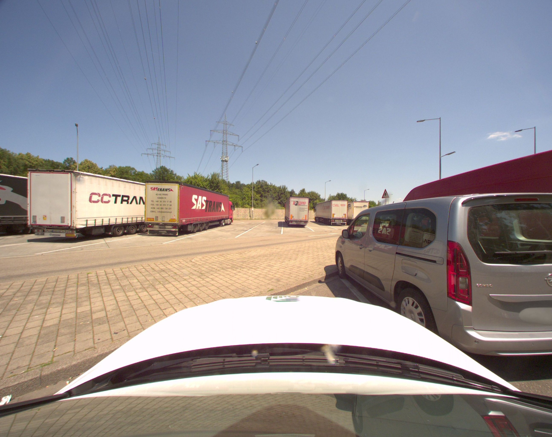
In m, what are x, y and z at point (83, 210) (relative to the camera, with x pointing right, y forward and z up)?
(-11.41, 12.02, 0.39)

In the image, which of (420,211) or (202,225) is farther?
(202,225)

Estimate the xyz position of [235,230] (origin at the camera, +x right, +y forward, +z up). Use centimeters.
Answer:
(-445, 2086, -136)

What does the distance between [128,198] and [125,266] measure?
39.0 ft

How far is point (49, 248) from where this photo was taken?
1015cm

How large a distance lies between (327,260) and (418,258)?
14.8 ft

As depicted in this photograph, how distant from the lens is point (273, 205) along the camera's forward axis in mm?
56629

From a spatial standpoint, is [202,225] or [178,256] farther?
[202,225]

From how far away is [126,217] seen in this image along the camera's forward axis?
15213 millimetres

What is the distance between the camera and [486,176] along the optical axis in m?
4.11

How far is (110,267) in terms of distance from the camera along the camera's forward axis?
626 centimetres

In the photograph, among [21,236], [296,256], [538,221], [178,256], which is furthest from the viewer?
[21,236]

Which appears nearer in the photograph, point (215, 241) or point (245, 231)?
point (215, 241)

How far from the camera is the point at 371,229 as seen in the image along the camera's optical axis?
3641mm

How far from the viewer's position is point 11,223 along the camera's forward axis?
1368 centimetres

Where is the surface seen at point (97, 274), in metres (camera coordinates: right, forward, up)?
(-4.40, 4.98, -1.35)

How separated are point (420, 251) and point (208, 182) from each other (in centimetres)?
4525

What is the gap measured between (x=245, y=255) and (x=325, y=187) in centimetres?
6454

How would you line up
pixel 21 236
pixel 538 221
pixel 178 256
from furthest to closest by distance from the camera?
pixel 21 236, pixel 178 256, pixel 538 221

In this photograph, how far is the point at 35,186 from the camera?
37.4 ft

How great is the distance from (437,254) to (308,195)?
70.7 m

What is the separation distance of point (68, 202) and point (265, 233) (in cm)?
1307

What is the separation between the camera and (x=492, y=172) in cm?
401
